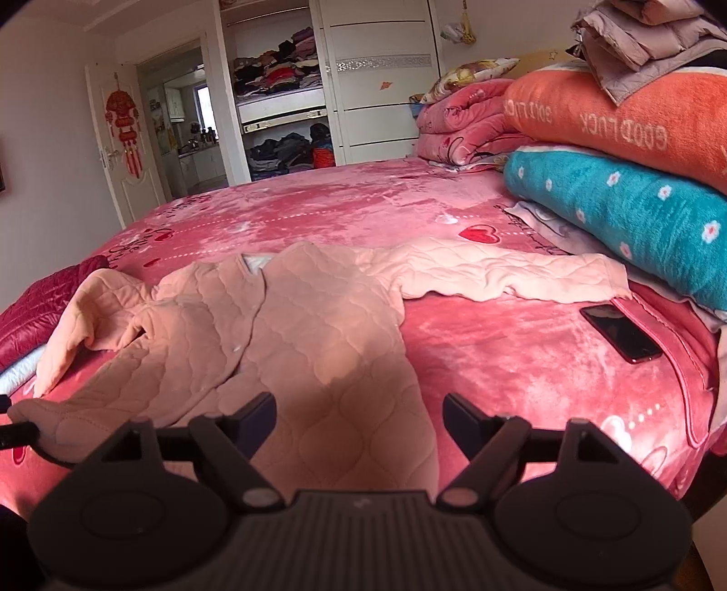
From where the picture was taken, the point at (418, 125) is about 5 feet away.
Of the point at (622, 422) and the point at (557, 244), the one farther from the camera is the point at (557, 244).
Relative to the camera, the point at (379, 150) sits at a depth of 8 feet.
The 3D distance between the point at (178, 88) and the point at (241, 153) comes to 7 feet.
